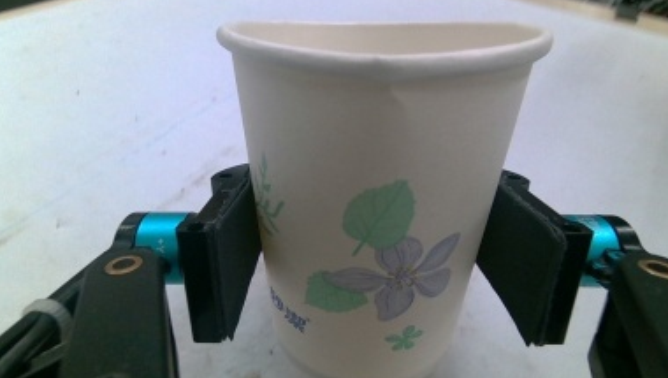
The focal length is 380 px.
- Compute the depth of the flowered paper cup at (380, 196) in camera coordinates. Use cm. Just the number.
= 6.3
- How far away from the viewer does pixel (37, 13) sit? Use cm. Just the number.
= 28.6
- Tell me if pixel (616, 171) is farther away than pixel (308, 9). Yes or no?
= No.
